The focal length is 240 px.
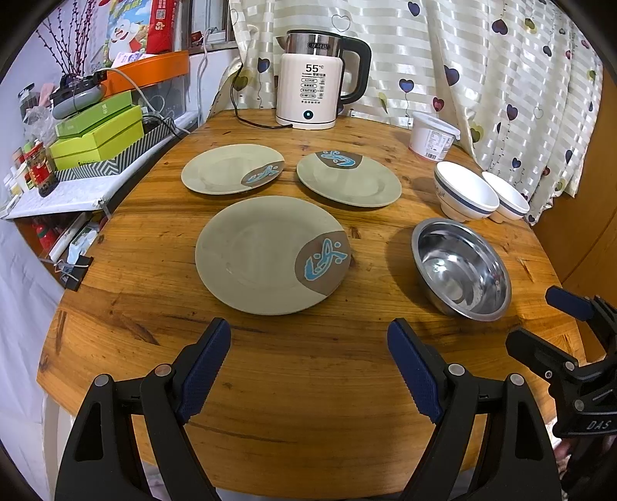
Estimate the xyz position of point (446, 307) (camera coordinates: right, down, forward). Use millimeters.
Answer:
(117, 41, 171)

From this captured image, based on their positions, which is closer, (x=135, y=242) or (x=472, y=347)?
(x=472, y=347)

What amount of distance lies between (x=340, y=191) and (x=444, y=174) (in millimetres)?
161

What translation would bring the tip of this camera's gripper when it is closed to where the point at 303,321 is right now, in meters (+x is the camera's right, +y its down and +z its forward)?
(-0.003, 0.017, 0.059)

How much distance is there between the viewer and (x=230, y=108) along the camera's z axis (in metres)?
0.581

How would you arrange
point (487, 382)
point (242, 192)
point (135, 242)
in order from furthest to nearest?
point (242, 192), point (135, 242), point (487, 382)

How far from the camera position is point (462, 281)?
9.00 inches

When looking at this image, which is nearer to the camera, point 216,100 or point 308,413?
point 308,413

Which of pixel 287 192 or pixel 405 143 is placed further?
pixel 405 143

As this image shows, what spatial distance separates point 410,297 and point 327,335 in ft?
0.301

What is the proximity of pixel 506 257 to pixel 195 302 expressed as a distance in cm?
41.4

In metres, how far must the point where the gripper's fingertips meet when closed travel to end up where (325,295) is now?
0.064

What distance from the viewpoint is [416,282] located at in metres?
0.225

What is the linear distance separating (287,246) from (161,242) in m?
0.143

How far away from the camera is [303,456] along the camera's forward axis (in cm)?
12.0

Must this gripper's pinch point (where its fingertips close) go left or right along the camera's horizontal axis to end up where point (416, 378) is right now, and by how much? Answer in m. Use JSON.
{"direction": "right", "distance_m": 0.044}

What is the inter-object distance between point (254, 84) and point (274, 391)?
0.716 metres

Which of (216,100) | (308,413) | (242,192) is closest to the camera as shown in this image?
(308,413)

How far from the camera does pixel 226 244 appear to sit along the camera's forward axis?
0.225m

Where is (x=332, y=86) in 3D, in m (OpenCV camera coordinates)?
(0.054, -0.368, 0.409)

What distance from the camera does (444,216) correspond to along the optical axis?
307 mm

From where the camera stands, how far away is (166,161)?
1.148ft

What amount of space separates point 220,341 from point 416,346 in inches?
3.39

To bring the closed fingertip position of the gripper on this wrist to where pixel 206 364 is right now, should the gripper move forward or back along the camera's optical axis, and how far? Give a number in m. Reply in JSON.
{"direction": "back", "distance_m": 0.049}

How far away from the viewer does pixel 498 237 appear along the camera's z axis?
295mm

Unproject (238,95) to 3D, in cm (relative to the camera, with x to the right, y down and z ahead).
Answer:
(-20.4, -48.8, 56.7)

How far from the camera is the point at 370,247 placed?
25.0 cm
